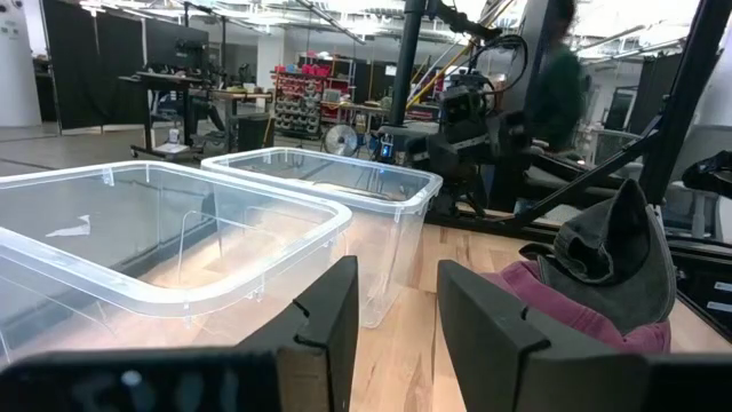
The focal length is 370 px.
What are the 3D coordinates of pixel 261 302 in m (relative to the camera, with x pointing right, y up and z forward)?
(-0.073, -0.064, 0.252)

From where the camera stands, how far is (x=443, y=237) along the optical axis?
2.125 feet

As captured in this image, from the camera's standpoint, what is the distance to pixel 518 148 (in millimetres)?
590

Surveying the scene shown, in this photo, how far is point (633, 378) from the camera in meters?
0.040

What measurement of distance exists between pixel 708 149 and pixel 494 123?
5.780 feet

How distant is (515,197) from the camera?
895 millimetres

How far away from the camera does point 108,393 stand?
36mm

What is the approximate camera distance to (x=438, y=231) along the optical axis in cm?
67.0

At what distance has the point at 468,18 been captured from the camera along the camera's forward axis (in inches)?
36.97

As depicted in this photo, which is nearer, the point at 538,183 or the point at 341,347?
the point at 341,347

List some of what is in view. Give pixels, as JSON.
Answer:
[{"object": "olive cap", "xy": [618, 245]}, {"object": "maroon hat", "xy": [564, 307]}]

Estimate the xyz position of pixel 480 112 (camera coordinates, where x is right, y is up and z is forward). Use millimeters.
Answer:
(181, 156, 599)

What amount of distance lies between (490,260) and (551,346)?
53.8 centimetres

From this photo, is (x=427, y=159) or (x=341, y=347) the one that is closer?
(x=341, y=347)

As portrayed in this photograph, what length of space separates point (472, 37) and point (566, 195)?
1.819 feet

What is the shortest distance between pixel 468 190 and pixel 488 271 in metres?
0.179

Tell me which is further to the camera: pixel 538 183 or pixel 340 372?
pixel 538 183

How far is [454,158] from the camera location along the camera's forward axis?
1.923ft
